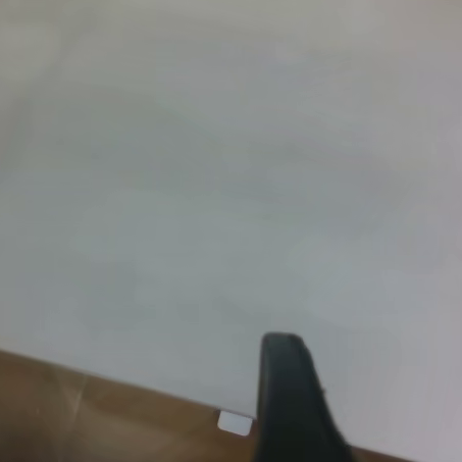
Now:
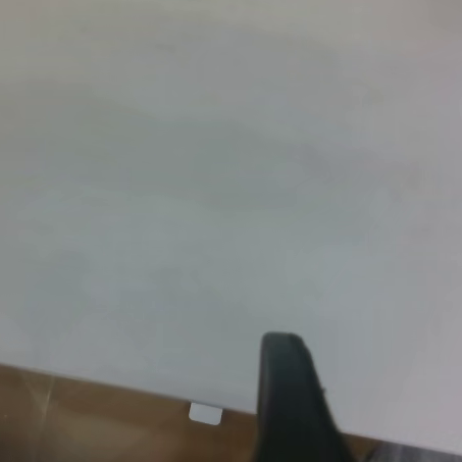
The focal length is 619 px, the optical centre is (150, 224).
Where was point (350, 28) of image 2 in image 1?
[412, 50]
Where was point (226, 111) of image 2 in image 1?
[283, 129]
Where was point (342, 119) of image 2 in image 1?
[400, 142]
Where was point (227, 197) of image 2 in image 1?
[281, 214]
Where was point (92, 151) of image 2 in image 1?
[148, 162]
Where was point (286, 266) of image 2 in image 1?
[337, 286]
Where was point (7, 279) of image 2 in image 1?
[61, 284]
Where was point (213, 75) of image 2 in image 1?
[272, 93]
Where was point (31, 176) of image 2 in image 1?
[88, 185]
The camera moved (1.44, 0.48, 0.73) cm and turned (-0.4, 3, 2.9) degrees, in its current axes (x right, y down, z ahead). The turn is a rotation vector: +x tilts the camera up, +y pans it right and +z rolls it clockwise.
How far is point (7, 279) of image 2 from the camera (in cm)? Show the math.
Match in image 1: (61, 284)
Lens distortion: small
Corrected for the turn = (61, 284) rotated by (0.4, -3, -2.9) degrees = (31, 285)
Disparity in x = 31 − 7 = 24 px
Pixels from centre = 31 − 150 = -119 px
Depth = (focal length × move right − pixels from centre × move ahead) ÷ disparity = (619 × 1.44 − (-119) × 0.73) ÷ 24 = (891.36 − (-86.87)) ÷ 24 = 978.23 ÷ 24 = 40.8 cm
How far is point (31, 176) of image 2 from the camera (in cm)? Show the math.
Match in image 1: (88, 185)
Lens distortion: small
Corrected for the turn = (88, 185) rotated by (0.4, -3, -2.9) degrees = (53, 184)
Disparity in x = 53 − 31 = 22 px
Pixels from centre = 53 − 150 = -97 px
Depth = (focal length × move right − pixels from centre × move ahead) ÷ disparity = (619 × 1.44 − (-97) × 0.73) ÷ 22 = (891.36 − (-70.81)) ÷ 22 = 962.17 ÷ 22 = 43.7 cm
